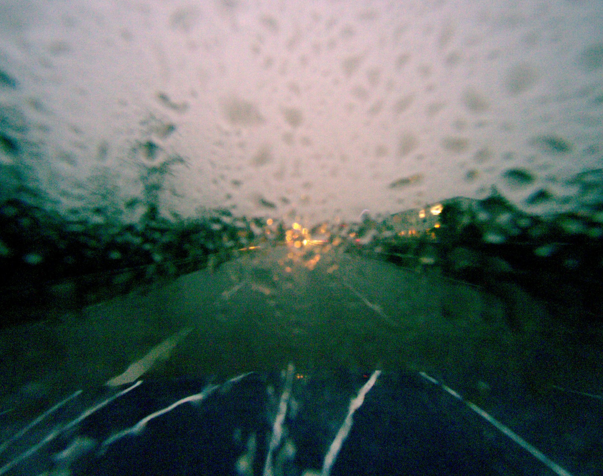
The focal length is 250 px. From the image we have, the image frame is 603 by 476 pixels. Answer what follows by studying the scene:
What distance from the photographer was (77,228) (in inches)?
1656

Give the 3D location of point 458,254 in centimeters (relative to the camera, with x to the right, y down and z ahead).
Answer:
(687, 72, 1145)

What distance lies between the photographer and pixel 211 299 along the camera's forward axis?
24.8ft

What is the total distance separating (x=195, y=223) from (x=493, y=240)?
54.5 meters

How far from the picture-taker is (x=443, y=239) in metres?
36.8

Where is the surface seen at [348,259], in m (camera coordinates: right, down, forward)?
(3.68, 1.72, 20.09)

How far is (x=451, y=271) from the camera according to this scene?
1101 cm

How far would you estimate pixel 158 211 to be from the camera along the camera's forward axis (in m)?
26.4

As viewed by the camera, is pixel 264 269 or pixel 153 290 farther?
pixel 264 269

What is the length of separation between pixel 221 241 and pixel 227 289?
31.0 meters

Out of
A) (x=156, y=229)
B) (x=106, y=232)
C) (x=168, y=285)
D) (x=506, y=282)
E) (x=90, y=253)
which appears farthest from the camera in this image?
(x=106, y=232)

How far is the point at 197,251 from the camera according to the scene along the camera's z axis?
2819cm

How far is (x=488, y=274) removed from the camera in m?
9.76

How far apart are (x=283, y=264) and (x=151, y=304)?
36.1ft

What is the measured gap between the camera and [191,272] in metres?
15.1

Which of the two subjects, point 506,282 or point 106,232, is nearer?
point 506,282

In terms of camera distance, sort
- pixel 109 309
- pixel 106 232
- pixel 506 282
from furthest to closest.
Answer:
pixel 106 232
pixel 506 282
pixel 109 309

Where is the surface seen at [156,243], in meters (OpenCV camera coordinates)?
(-14.37, 0.54, 24.67)

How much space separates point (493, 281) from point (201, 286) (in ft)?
33.5

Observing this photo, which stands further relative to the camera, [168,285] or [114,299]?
[168,285]

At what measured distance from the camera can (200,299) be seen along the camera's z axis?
7.60 m

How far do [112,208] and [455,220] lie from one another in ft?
266

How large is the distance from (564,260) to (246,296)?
28.3ft
